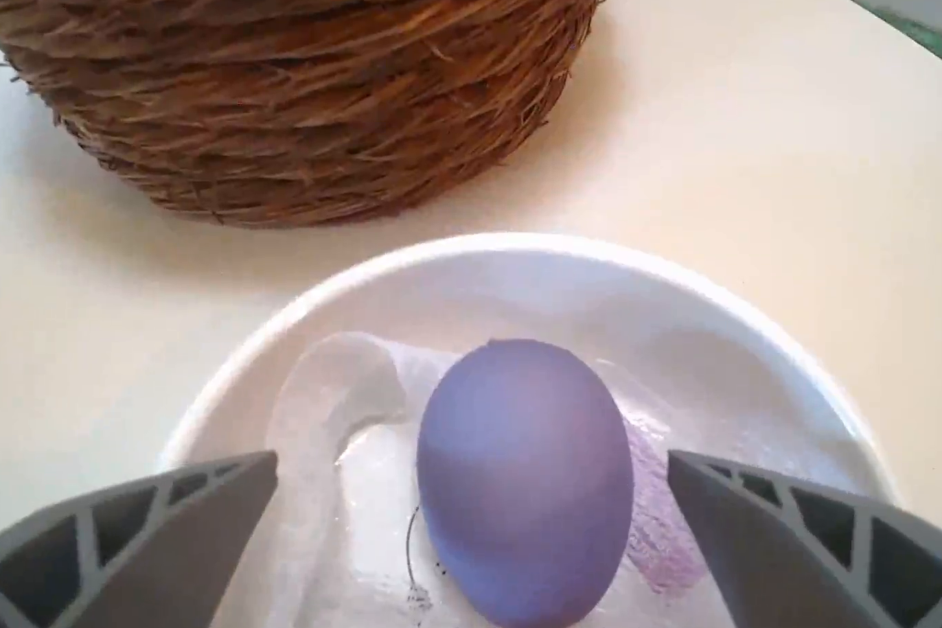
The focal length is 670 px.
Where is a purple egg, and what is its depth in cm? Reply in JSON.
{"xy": [524, 454], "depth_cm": 11.3}
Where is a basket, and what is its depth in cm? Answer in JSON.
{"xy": [292, 5], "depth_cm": 14.0}
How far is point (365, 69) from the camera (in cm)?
16.2
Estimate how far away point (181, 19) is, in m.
0.138
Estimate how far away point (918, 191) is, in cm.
23.7
